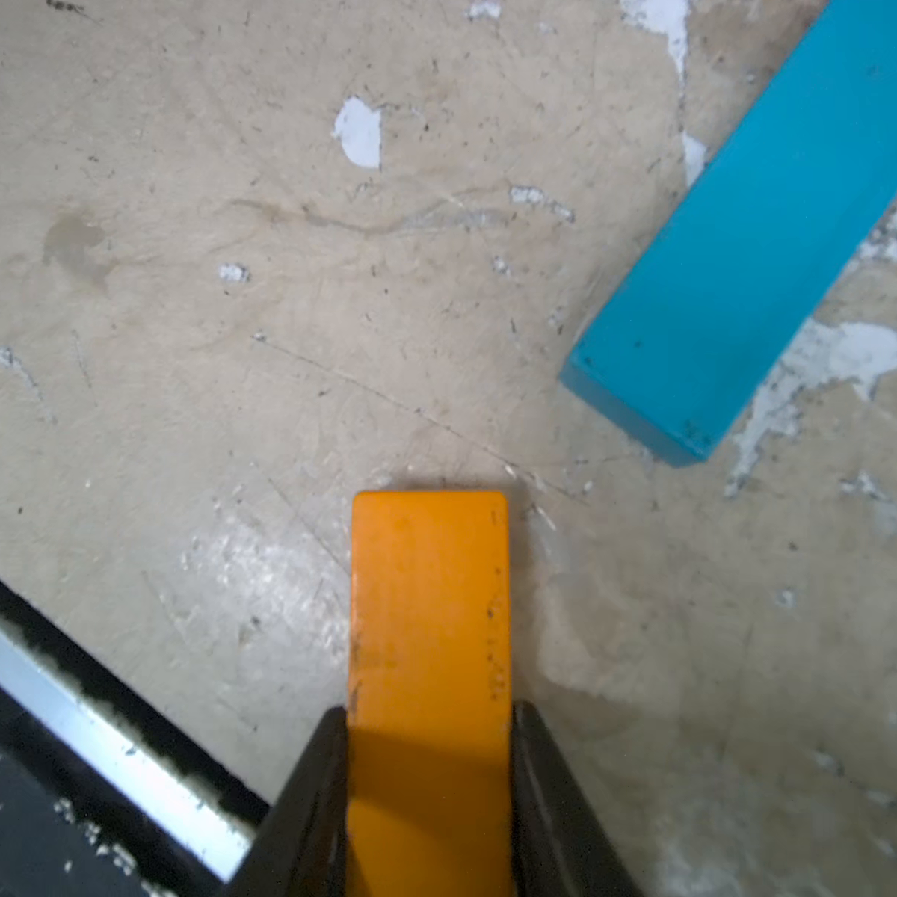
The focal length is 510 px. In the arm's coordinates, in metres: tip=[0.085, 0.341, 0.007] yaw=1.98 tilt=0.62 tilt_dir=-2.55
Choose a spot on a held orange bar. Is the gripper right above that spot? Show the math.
Held orange bar: pixel (430, 607)
Going straight down, the gripper lands at: (426, 736)
Gap right in the image: about 0.001 m
Gap up in the image: about 0.023 m
Image right, in the arm's axes = (cos(yaw), sin(yaw)) = (cos(1.98), sin(1.98)) = (-0.398, 0.917)
Image up, in the arm's axes = (-sin(yaw), cos(yaw)) = (-0.917, -0.398)
Move = gap right * image right + gap up * image up = 0.001 * (-0.398, 0.917) + 0.023 * (-0.917, -0.398) = (-0.021, -0.008) m
New position = tip + move = (0.085, 0.341) + (-0.021, -0.008) = (0.064, 0.333) m
Length of the move = sqrt((-0.021)^2 + (-0.008)^2) = 0.022 m
Lined up (within 0.02 m)? 0.022 >= 0.02, so no
